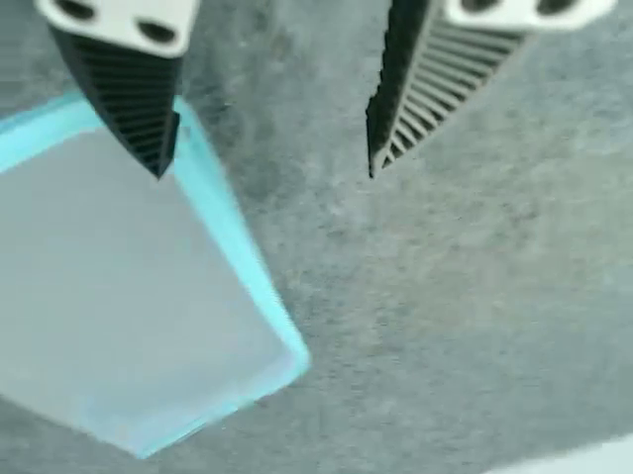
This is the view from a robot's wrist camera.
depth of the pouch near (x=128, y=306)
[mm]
233 mm.

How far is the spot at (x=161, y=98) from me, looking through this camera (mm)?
93 mm.

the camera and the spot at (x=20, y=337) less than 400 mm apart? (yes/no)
Yes.

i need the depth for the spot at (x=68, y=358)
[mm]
238 mm.

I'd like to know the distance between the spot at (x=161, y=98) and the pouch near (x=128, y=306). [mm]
168 mm.

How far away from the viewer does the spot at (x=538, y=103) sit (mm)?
239 mm.

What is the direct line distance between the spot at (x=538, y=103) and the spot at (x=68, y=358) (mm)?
285 mm.

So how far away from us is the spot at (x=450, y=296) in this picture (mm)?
275 mm.

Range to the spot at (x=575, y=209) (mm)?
270 mm.

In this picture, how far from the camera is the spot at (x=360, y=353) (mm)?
280 mm.

